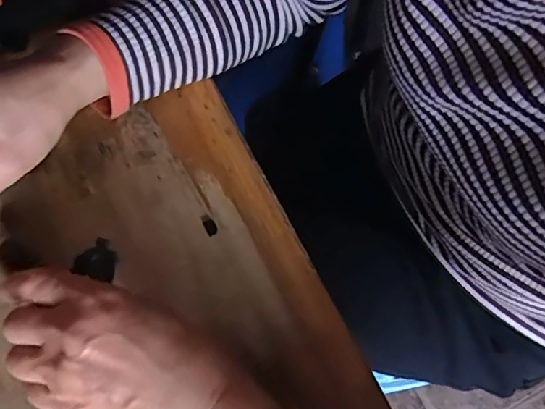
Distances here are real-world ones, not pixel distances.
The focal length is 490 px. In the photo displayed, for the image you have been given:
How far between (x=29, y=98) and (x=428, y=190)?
0.263 metres

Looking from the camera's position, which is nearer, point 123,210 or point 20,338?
point 20,338

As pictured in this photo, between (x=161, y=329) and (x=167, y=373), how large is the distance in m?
0.022

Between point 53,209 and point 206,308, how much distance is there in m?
0.119

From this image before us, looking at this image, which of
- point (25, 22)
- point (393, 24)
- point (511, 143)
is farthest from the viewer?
point (25, 22)

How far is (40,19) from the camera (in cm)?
38.3

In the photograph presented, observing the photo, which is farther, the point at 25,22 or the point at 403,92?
the point at 25,22

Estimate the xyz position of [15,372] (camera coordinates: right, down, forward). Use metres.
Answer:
(-0.132, 0.086, 0.249)

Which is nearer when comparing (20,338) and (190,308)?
(20,338)

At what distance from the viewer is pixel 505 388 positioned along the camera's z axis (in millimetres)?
420

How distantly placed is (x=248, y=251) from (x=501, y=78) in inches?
6.81

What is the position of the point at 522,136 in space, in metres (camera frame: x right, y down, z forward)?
(0.110, -0.030, 0.219)

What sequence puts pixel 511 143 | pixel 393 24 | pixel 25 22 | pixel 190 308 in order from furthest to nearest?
pixel 25 22
pixel 190 308
pixel 393 24
pixel 511 143

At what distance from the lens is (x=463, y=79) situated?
229 mm

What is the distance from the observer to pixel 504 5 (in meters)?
0.189

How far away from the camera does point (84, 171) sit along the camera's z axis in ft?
1.111

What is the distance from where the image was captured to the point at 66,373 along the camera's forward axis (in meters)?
0.229

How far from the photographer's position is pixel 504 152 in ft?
0.746

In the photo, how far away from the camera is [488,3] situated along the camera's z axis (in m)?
0.196

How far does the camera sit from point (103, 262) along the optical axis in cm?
27.2

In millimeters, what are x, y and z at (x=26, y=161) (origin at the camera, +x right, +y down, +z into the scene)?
(-133, -23, 262)

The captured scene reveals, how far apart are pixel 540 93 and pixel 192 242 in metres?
0.210

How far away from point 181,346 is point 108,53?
173 millimetres
